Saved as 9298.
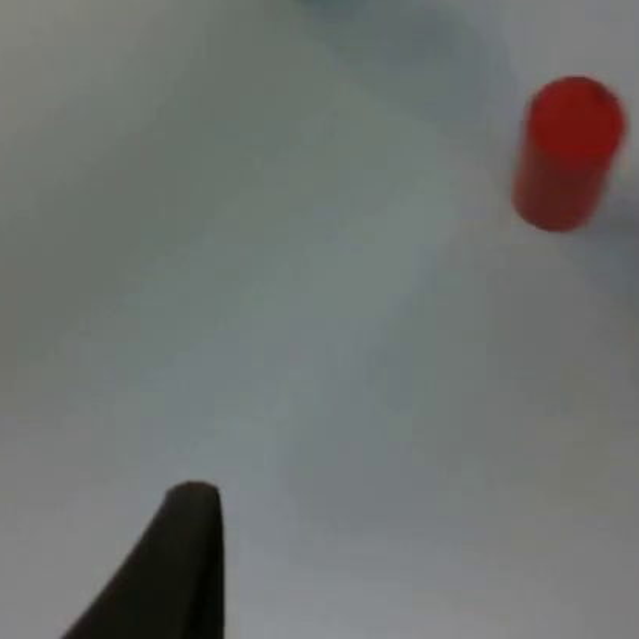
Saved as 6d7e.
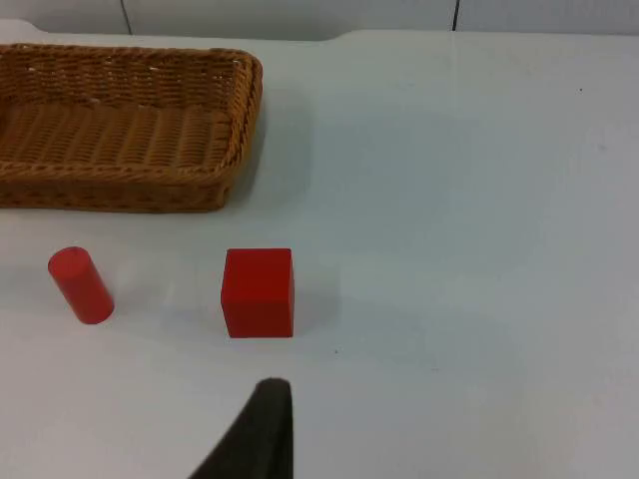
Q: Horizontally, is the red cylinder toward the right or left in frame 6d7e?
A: Left
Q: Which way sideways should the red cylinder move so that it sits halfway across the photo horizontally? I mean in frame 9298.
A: Left
